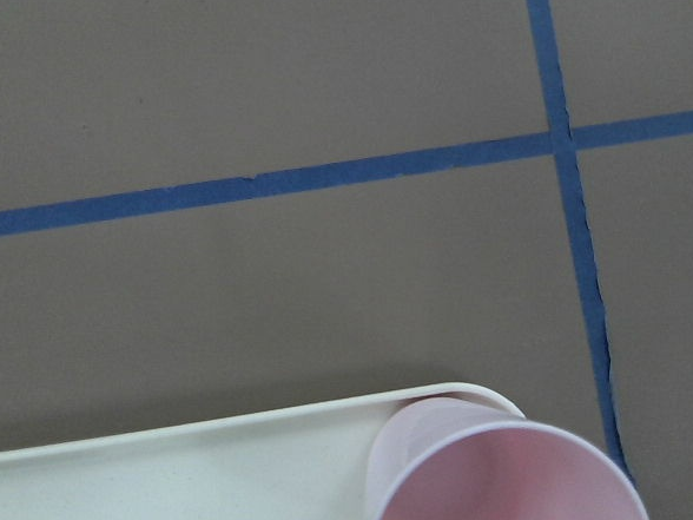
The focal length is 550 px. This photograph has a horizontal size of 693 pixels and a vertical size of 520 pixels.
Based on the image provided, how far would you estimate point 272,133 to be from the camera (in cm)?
22.7

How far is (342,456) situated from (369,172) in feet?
0.382

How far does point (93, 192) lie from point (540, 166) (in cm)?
18.5

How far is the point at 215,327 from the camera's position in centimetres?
22.1

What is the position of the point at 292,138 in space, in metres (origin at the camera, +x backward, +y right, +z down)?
(-0.227, -0.022, -0.050)

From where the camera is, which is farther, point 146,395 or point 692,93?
point 692,93

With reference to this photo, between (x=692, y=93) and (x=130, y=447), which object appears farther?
(x=692, y=93)

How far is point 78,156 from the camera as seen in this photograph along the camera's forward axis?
222 mm

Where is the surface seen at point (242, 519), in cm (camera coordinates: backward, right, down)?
(-21.7, -4.1, 10.3)

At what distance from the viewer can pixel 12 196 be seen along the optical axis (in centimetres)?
21.9

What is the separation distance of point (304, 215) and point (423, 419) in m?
0.093

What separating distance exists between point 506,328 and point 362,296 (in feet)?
0.202

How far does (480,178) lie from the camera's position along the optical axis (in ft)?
0.759

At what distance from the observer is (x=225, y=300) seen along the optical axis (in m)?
0.222

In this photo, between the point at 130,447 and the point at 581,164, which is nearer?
the point at 130,447

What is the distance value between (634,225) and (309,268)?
14.0cm

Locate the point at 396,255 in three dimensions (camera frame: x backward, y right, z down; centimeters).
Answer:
(-22.7, 2.1, -0.2)

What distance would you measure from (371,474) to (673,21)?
23.1 centimetres

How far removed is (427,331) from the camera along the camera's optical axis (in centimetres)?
22.7

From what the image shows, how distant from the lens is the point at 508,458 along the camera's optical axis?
0.718ft

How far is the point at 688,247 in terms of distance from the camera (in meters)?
0.235
